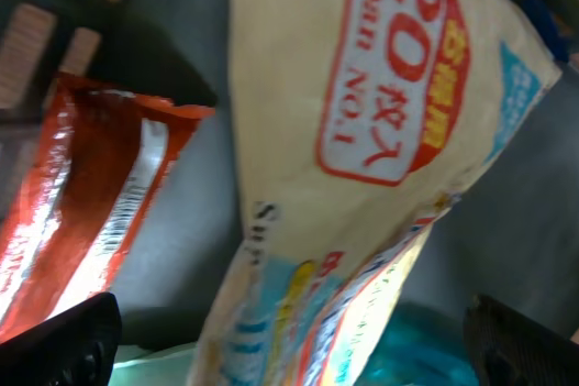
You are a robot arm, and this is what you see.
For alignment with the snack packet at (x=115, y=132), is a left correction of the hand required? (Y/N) Y
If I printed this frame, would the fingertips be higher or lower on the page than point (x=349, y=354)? Higher
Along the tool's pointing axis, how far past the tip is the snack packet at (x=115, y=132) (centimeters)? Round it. Approx. 3 cm
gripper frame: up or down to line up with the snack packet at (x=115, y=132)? Up
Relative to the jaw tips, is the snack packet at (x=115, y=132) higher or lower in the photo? Higher
